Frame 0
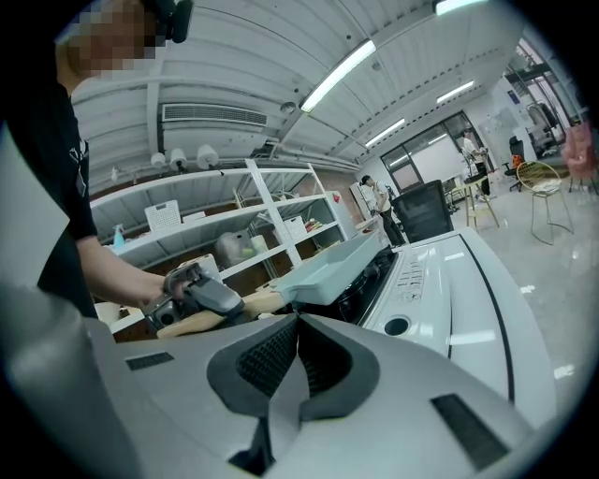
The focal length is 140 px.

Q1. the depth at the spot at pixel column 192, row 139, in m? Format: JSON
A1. {"result_m": 1.18}

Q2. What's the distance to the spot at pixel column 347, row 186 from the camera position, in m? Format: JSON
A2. {"result_m": 4.23}

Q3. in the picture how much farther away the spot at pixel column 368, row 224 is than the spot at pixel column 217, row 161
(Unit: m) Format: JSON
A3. {"result_m": 1.68}

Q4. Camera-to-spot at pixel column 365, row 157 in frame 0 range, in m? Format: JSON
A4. {"result_m": 4.36}

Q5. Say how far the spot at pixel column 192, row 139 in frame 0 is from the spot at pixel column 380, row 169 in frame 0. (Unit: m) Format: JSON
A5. {"result_m": 5.20}

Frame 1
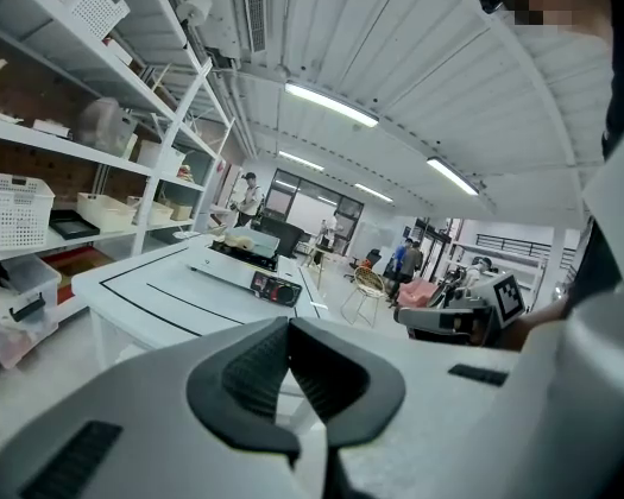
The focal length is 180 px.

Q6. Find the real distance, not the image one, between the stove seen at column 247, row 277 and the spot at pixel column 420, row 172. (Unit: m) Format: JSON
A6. {"result_m": 4.02}

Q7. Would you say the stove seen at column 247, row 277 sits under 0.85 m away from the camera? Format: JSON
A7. {"result": true}

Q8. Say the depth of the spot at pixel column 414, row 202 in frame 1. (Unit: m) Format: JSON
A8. {"result_m": 4.31}

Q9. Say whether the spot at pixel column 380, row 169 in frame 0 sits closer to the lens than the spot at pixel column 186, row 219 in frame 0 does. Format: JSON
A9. {"result": false}

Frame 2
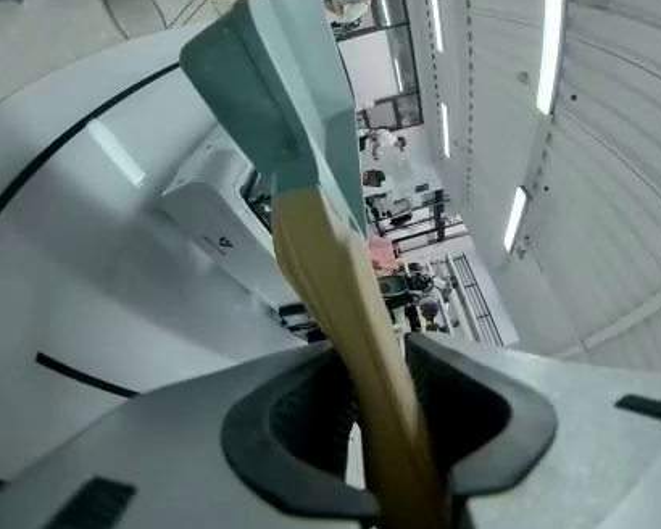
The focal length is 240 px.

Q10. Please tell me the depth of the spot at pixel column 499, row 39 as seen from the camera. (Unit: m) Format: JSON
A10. {"result_m": 1.65}

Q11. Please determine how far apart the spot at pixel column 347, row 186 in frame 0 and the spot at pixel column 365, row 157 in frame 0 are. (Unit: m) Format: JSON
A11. {"result_m": 1.49}

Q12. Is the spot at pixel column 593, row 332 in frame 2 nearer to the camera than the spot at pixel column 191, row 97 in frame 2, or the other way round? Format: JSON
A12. {"result": "spot at pixel column 191, row 97 in frame 2"}

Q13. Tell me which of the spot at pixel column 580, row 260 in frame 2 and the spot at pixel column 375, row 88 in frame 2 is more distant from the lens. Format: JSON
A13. {"result": "spot at pixel column 375, row 88 in frame 2"}

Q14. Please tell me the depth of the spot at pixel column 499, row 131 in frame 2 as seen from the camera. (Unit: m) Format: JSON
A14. {"result_m": 2.55}

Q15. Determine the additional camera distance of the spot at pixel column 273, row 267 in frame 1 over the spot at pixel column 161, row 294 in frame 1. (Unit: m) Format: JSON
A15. {"result_m": 0.22}

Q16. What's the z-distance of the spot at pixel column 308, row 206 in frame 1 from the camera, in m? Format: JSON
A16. {"result_m": 4.48}

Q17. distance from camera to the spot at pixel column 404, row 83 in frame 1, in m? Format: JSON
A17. {"result_m": 1.43}

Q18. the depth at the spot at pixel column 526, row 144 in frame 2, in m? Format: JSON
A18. {"result_m": 2.07}

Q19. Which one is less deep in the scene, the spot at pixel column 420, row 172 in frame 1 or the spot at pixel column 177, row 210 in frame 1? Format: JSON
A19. {"result": "spot at pixel column 177, row 210 in frame 1"}

